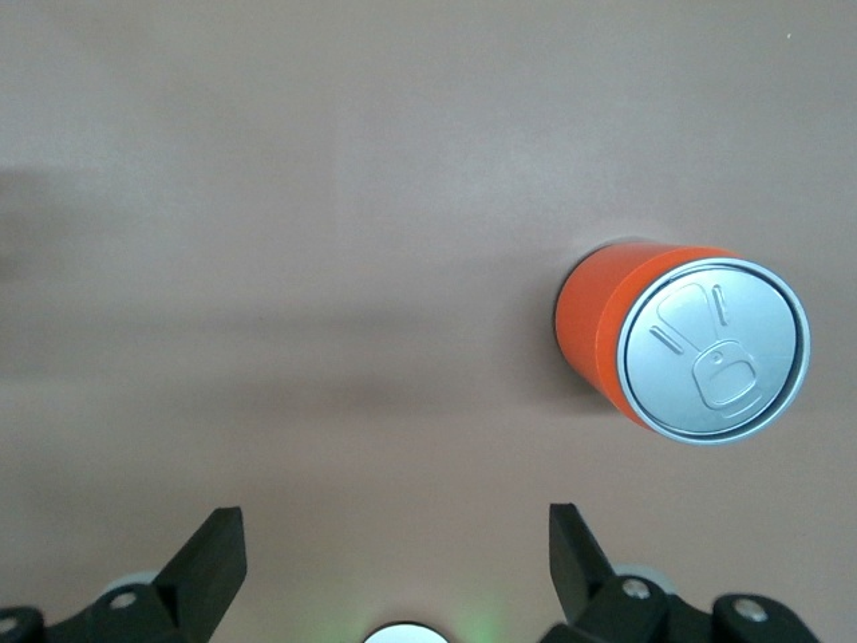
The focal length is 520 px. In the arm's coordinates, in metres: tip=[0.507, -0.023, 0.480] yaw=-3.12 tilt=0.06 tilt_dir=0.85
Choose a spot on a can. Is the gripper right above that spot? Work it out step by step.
Can: at (688, 335)
Where the gripper would land: (434, 309)
Error right in the image ≈ 0.220 m
Error up in the image ≈ 0.002 m
Image right, in the arm's axes = (cos(yaw), sin(yaw)) = (cos(-3.12), sin(-3.12)) = (-1.000, -0.022)
Image up, in the arm's axes = (-sin(yaw), cos(yaw)) = (0.022, -1.000)
Move = error right × image right + error up × image up = 0.220 × (-1.000, -0.022) + 0.002 × (0.022, -1.000) = (-0.220, -0.007) m
New position = tip + move = (0.507, -0.023) + (-0.220, -0.007) = (0.287, -0.030) m
Distance to move = √((-0.220)² + (-0.007)²) = 0.220 m
Lined up (within 0.02 m)? 0.220 ≥ 0.02, so no
